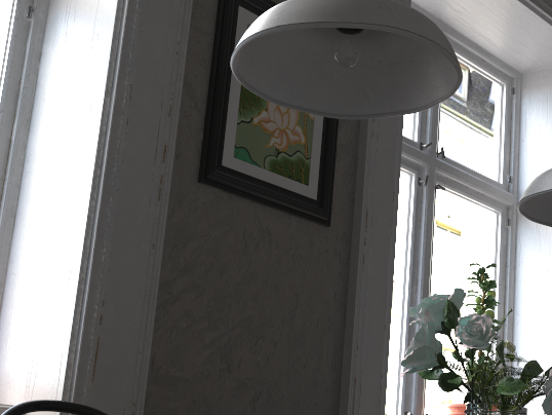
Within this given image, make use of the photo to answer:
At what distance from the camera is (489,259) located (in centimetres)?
1061

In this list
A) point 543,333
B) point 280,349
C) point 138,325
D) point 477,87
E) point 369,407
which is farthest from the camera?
point 477,87

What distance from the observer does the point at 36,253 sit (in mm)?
2350

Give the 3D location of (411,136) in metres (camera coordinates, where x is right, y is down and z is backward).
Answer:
(0.58, -0.30, -3.90)

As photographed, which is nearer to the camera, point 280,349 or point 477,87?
point 280,349

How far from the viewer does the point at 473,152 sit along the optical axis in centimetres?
1065

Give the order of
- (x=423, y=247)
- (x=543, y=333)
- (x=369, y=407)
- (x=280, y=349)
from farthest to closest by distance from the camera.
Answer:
1. (x=543, y=333)
2. (x=423, y=247)
3. (x=369, y=407)
4. (x=280, y=349)

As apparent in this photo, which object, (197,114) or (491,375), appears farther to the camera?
(197,114)

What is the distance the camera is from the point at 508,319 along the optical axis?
163 inches

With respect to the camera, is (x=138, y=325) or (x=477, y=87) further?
(x=477, y=87)

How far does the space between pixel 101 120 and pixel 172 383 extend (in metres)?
0.69

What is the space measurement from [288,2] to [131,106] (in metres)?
1.00

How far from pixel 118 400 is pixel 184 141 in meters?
0.71

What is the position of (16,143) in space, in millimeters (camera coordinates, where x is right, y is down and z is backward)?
(-709, -174, -2521)

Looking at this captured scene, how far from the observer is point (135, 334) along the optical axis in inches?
87.8

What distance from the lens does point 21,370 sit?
2.26m

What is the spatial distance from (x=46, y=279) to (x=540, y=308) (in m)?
2.54

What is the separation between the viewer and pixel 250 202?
2.60 meters

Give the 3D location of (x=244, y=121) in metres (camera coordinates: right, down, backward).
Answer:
(-0.09, -0.24, -2.61)

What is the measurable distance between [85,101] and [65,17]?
13.0 inches

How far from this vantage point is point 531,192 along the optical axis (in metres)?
2.04

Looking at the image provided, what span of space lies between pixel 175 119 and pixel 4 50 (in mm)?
577

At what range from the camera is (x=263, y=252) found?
2604 mm
